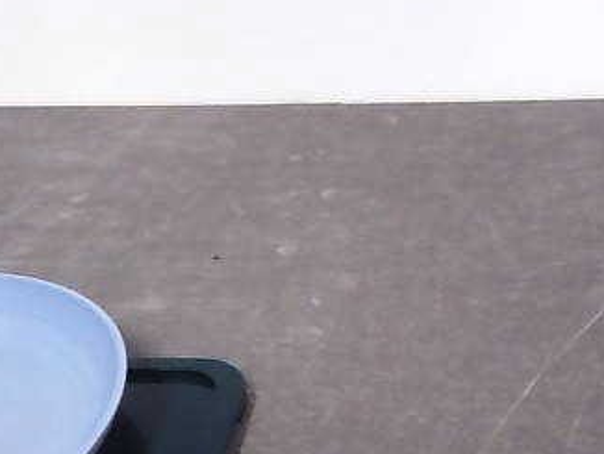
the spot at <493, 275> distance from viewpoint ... 17 inches.
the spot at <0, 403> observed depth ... 14 inches.
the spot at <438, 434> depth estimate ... 13 inches.
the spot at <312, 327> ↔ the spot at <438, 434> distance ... 4 inches.
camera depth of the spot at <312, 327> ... 16 inches.
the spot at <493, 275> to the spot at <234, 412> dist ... 7 inches.
